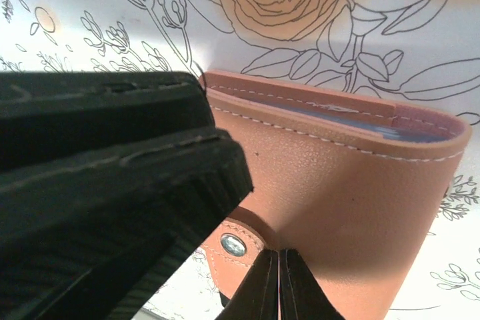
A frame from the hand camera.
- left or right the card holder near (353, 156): Right.
